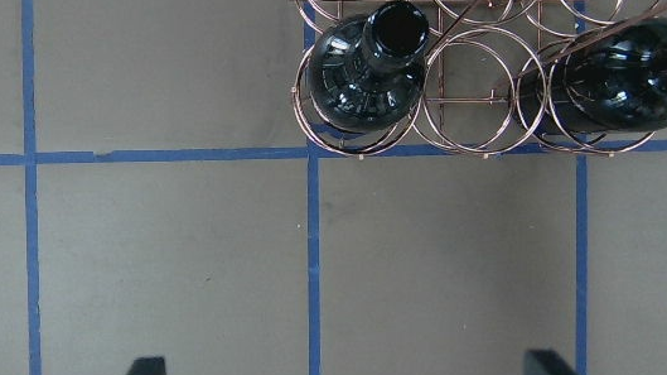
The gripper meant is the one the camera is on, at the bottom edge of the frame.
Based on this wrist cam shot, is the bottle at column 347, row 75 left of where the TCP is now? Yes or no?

No.

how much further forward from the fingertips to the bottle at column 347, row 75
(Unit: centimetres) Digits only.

18

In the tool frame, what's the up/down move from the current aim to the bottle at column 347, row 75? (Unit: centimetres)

up: 9

